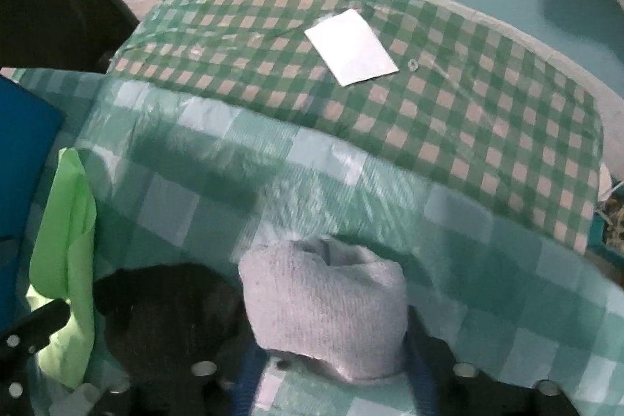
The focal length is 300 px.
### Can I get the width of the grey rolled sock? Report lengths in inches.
2.2 in

